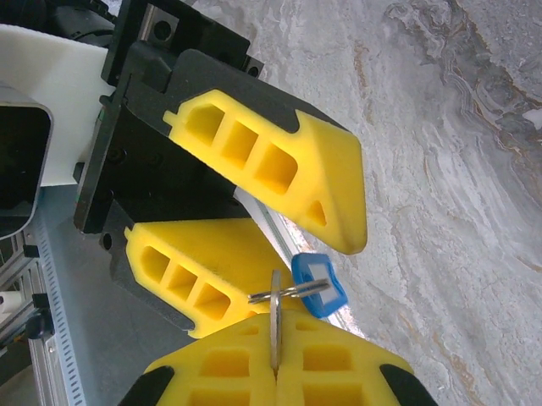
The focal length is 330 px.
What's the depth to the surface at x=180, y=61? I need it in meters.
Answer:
0.090
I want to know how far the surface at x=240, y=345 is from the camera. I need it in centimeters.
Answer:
7.2
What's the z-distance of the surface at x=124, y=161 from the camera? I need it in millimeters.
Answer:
115
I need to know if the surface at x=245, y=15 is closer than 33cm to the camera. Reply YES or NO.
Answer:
NO
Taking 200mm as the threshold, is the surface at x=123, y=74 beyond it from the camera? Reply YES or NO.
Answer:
NO
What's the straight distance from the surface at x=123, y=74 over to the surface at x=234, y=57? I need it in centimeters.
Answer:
4.2
